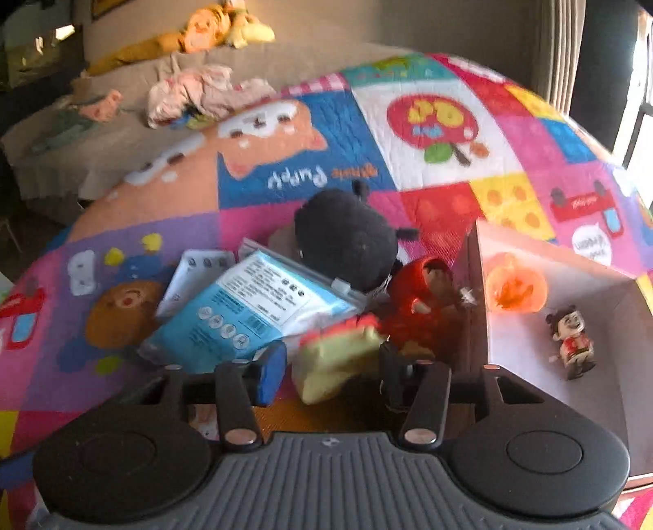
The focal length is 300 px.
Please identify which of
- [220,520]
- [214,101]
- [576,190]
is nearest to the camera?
[220,520]

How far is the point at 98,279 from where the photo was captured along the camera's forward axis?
0.235 meters

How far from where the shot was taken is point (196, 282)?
0.231 m

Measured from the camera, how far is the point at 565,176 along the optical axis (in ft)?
1.082

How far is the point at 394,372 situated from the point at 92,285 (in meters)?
0.286

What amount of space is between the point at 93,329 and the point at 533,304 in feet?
1.240

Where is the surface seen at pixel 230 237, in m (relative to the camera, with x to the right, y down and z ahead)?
(-0.094, -0.036, 0.278)

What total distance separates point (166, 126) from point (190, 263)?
0.929m

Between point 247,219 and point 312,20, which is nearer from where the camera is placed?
point 247,219

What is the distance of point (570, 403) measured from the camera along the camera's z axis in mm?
167

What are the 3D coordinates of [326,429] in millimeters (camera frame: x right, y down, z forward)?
(-2, 92, 165)

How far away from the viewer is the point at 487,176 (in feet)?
1.100

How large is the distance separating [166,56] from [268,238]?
1483mm

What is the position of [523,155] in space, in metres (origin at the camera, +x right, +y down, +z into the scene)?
(0.273, -0.169, 0.342)

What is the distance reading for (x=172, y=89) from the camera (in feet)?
2.707

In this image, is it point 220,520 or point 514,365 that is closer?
point 220,520

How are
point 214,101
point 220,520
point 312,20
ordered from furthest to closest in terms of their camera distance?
1. point 312,20
2. point 214,101
3. point 220,520

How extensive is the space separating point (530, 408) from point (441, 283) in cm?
13.8

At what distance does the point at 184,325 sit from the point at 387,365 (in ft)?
0.396

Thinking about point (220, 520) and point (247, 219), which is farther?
point (247, 219)

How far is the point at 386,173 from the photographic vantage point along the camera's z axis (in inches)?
13.22

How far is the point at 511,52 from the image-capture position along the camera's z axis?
80.7 cm

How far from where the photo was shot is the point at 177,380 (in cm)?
8.0
